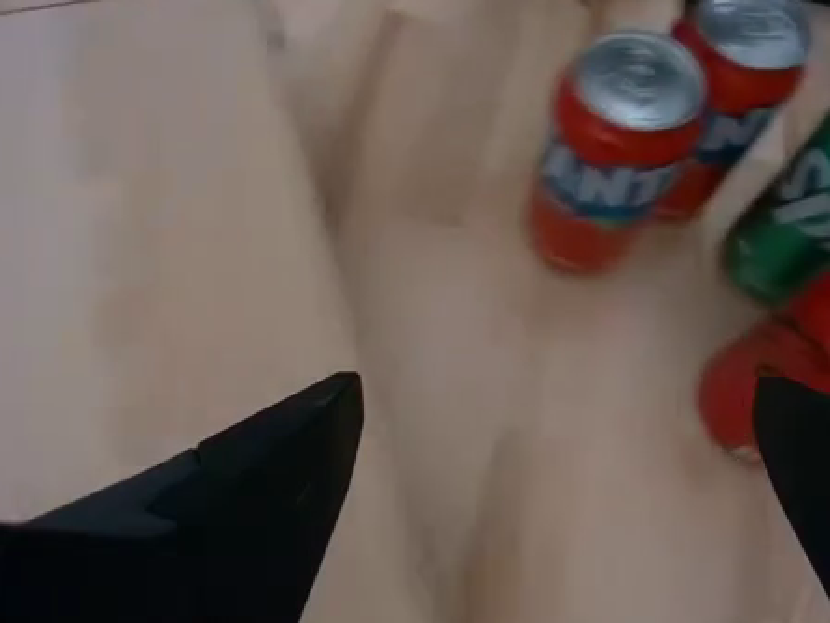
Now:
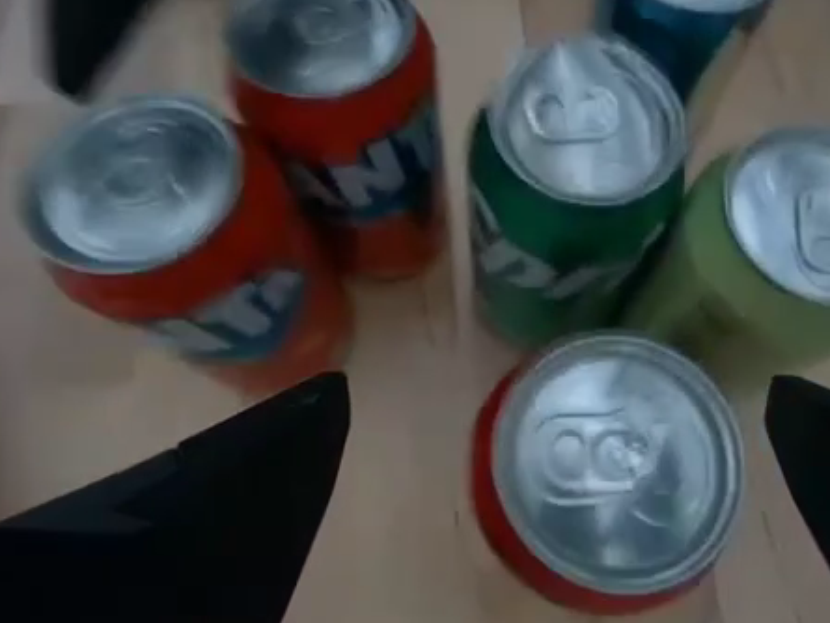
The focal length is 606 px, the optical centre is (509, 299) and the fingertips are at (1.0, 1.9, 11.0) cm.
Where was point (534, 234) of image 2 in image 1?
out of view
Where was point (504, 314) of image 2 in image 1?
[762, 258]
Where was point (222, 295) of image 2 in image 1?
[639, 168]
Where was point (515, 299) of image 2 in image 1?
[788, 246]
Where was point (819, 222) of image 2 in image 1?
out of view
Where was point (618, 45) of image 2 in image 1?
out of view
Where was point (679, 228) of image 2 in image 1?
out of view
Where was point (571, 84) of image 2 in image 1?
out of view
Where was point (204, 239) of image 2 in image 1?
[665, 126]
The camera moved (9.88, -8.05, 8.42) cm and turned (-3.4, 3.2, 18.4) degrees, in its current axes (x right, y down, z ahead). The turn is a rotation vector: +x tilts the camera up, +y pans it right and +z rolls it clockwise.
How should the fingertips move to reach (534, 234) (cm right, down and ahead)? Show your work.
In image 1: out of view, so can't triangulate
Depth by eye ≈ 16.7 cm
Right of the camera = (x - centre x) * depth / focal length = (534 - 509) * 16.7 / 606 = 0.7 cm
Down from the camera = (y - centre y) * depth / focal length = (234 - 299) * 16.7 / 606 = -1.8 cm
Offset = (right, down, depth) - fingertips = (0.7, -1.8, 16.7) - (1.0, 1.9, 11.0) = (-0.3, -3.7, 5.7) cm
Between the fingers? no
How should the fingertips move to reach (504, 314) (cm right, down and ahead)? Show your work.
In image 1: (762, 258)
Lens distortion: small
Corrected for the turn = (762, 258) rotated by (3.4, -3.2, -18.4) degrees = (695, 152)
Shift in x = 695 - 504 = 191 px
Pixels from centre = 695 - 509 = 186 px
Depth = (focal length * move right - pixels from centre * move ahead) / shift = (606 * 9.88 - 186 * 8.42) / 191 = (5987.28 - 1566.12) / 191 = 4421.16 / 191 = 23.1 cm
Right of the camera = (x - centre x) * depth / focal length = (504 - 509) * 23.1 / 606 = -0.2 cm
Down from the camera = (y - centre y) * depth / focal length = (314 - 299) * 23.1 / 606 = 0.6 cm
Offset = (right, down, depth) - fingertips = (-0.2, 0.6, 23.1) - (1.0, 1.9, 11.0) = (-1.2, -1.3, 12.1) cm
Between the fingers? no
